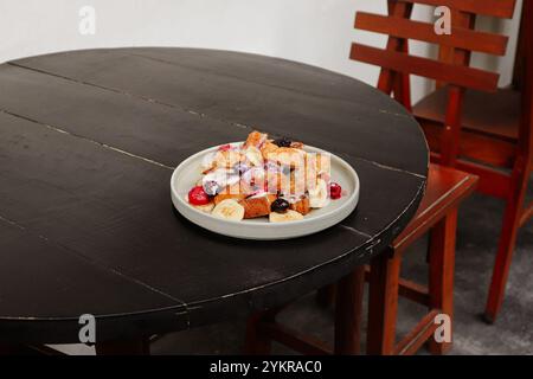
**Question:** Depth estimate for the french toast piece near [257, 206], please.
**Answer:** Roughly 1.53 metres

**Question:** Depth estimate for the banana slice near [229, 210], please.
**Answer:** Roughly 1.53 metres

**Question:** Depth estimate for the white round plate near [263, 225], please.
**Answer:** Roughly 1.50 metres

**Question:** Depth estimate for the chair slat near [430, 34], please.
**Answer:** Roughly 2.48 metres

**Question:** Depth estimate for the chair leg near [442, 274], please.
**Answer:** Roughly 2.36 metres

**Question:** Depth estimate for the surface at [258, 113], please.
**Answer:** Roughly 1.95 metres

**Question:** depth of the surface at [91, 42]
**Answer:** Roughly 2.45 metres

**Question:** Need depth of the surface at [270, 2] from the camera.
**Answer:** Roughly 2.92 metres

